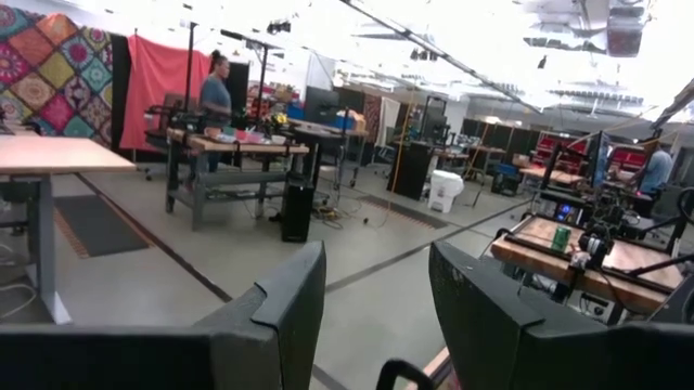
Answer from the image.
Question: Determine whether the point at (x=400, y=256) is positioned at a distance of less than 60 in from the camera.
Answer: no

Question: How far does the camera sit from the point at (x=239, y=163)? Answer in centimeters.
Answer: Somewhere near 376.3 cm.

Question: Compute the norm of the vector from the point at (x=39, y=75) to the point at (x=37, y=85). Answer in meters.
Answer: My estimate is 0.113 m.

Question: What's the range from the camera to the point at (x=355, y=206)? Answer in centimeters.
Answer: About 507.4 cm from the camera.

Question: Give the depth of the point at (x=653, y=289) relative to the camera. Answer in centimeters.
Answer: Roughly 140.9 cm.

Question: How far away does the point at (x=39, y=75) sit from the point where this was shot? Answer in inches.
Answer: Its depth is about 155.5 in.

